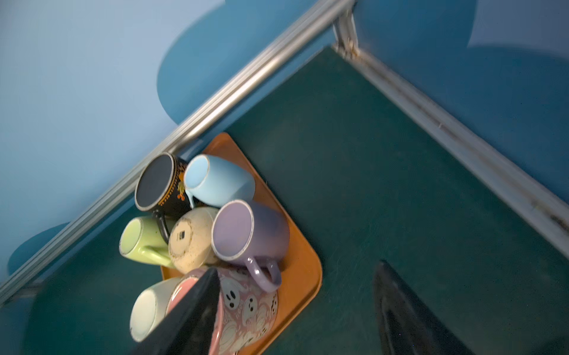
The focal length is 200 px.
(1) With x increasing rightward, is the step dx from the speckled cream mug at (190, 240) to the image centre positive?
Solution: yes
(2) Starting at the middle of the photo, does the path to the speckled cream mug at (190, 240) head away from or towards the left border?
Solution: towards
